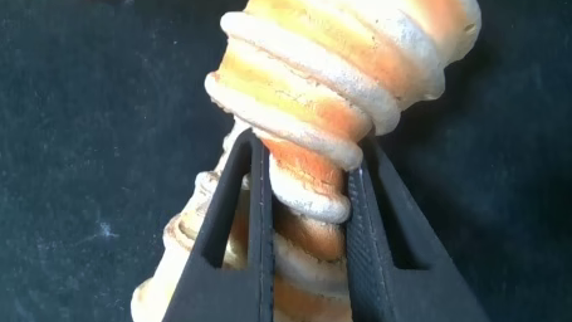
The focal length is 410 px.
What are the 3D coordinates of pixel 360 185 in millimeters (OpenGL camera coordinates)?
(18, -6, -98)

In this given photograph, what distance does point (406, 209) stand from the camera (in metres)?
0.09

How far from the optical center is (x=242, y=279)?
0.254 ft

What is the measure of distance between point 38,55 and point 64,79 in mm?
11

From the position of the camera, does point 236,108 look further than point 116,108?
No

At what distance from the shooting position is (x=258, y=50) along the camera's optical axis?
99 mm

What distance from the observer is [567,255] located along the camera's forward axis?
117mm

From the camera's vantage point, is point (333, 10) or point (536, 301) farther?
point (536, 301)

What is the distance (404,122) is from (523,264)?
0.176 ft

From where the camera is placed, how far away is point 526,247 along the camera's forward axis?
4.65 inches

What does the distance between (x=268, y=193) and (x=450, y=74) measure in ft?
0.20

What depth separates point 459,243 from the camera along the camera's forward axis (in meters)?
0.12

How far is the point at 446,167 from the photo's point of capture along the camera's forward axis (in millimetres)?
117

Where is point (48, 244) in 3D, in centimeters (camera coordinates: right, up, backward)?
(-8.0, -2.8, -13.4)

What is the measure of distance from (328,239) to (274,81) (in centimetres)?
4.2

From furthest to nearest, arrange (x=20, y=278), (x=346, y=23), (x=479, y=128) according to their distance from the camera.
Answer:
1. (x=20, y=278)
2. (x=479, y=128)
3. (x=346, y=23)

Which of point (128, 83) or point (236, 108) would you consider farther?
point (128, 83)

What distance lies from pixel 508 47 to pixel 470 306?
7.3 centimetres

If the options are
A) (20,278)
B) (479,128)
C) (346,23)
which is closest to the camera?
(346,23)

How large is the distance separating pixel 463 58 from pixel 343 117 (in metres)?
0.04

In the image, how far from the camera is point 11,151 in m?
0.13

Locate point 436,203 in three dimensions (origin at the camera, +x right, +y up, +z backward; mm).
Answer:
(43, -12, -119)

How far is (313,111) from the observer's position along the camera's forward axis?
97mm
